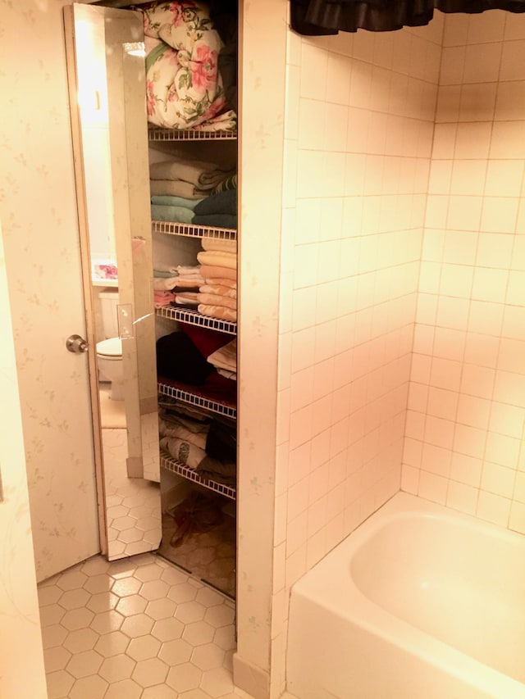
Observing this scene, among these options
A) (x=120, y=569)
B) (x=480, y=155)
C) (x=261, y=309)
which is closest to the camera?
(x=261, y=309)

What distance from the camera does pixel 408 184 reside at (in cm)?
200

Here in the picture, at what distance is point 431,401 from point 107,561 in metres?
1.47

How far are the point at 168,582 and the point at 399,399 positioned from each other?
3.81ft

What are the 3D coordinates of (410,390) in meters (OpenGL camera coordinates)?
(0.59, -0.16, -2.34)

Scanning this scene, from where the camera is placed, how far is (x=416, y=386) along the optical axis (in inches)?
91.6

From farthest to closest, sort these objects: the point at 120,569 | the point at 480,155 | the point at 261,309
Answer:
1. the point at 120,569
2. the point at 480,155
3. the point at 261,309

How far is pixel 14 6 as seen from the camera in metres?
1.78

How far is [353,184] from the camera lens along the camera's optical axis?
1.69 meters

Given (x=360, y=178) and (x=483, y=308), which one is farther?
(x=483, y=308)

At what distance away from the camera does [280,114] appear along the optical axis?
1409mm

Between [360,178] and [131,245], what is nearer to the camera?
[360,178]

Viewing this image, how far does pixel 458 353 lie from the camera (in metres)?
2.20

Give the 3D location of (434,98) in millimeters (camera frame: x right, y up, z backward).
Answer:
(595, 869, -2043)

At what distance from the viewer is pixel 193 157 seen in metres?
2.35

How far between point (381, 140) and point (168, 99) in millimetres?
701

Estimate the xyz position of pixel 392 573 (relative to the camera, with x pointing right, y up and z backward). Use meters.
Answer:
(0.48, -0.83, -2.19)

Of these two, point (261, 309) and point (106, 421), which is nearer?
point (261, 309)

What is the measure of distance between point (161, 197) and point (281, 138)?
2.79 ft

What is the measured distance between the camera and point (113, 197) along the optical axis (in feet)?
6.79

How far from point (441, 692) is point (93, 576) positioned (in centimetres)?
140

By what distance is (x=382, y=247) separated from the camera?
6.31 ft

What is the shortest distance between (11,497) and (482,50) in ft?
6.36
